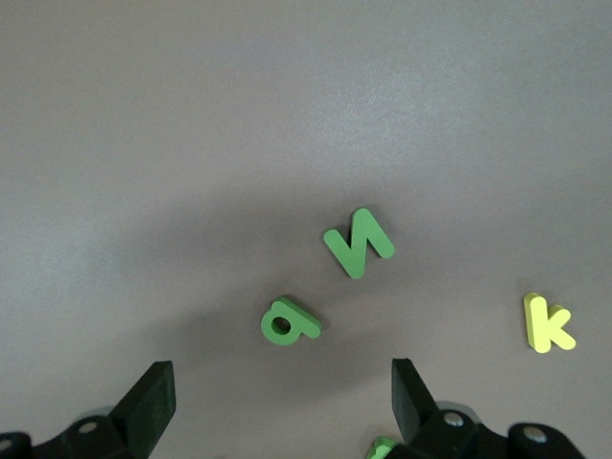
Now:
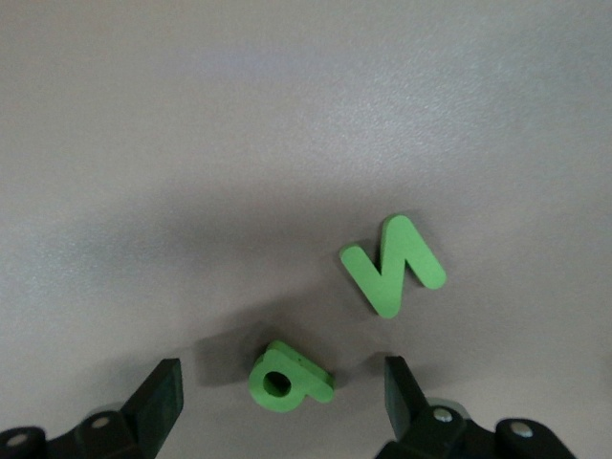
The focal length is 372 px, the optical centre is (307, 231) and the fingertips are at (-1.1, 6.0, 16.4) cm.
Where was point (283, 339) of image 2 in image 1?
[284, 294]
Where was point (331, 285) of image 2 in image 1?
[317, 257]
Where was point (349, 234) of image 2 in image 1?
[329, 222]
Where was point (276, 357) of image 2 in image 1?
[280, 306]
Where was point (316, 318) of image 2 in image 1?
[308, 280]
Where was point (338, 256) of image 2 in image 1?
[322, 237]
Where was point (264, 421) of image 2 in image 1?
[272, 353]
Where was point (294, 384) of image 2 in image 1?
[293, 325]
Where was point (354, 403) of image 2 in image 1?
[335, 339]
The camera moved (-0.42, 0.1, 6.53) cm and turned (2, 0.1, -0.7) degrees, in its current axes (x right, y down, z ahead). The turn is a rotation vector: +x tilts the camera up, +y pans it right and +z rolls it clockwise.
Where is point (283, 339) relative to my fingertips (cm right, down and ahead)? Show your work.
Match in image 1: (284, 294)
Lens distortion: small
Without the rotation = (284, 294) rotated by (-2, -0.1, 0.7) degrees = (282, 307)
Parallax in y = 307 - 339 = -32 px
Pixels from centre = 307 - 231 = 76 px
Depth = (focal length * move down - pixels from centre * move ahead) / parallax = (372 * 0.1 - 76 * 6.53) / (-32) = (37.2 - 496.28) / (-32) = -459.08 / (-32) = 14.3 cm
Right of the camera = (x - centre x) * depth / focal length = (283 - 307) * 14.3 / 372 = -0.9 cm
Down from the camera = (y - centre y) * depth / focal length = (339 - 231) * 14.3 / 372 = 4.2 cm
Offset = (right, down, depth) - fingertips = (-0.9, 4.2, 14.3) - (-1.1, 6.0, 16.4) = (0.2, -1.8, -2.1) cm
Between the fingers? no
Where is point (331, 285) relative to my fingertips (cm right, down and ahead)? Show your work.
Match in image 1: (317, 257)
Lens distortion: small
Without the rotation = (317, 257) rotated by (-2, -0.1, 0.7) degrees = (316, 270)
Parallax in x = 316 - 331 = -15 px
Pixels from centre = 316 - 307 = 9 px
Depth = (focal length * move right - pixels from centre * move ahead) / parallax = (372 * (-0.42) - 9 * 6.53) / (-15) = (-156.24 - 58.77) / (-15) = -215.01 / (-15) = 14.3 cm
Right of the camera = (x - centre x) * depth / focal length = (331 - 307) * 14.3 / 372 = 0.9 cm
Down from the camera = (y - centre y) * depth / focal length = (285 - 231) * 14.3 / 372 = 2.1 cm
Offset = (right, down, depth) - fingertips = (0.9, 2.1, 14.3) - (-1.1, 6.0, 16.4) = (2.0, -3.9, -2.1) cm
Between the fingers? no
